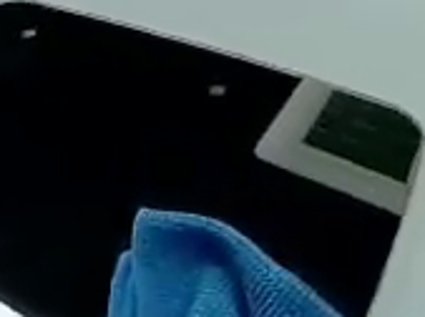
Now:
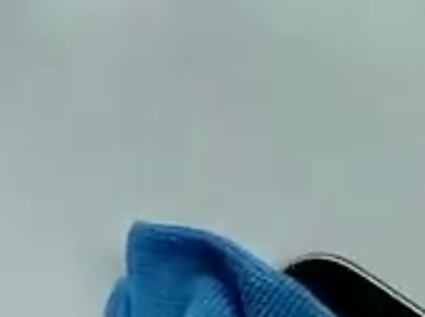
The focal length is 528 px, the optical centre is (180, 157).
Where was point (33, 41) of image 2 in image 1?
out of view
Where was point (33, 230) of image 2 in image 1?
out of view
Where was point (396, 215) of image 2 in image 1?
out of view
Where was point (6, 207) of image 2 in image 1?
out of view
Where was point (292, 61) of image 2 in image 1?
out of view
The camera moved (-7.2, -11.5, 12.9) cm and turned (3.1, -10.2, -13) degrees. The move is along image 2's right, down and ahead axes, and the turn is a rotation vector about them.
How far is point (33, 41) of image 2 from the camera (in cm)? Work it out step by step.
In image 1: out of view, so can't triangulate
Depth by eye ≈ 27.1 cm
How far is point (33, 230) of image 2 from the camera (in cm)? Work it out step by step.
In image 1: out of view, so can't triangulate
Depth by eye ≈ 17.7 cm
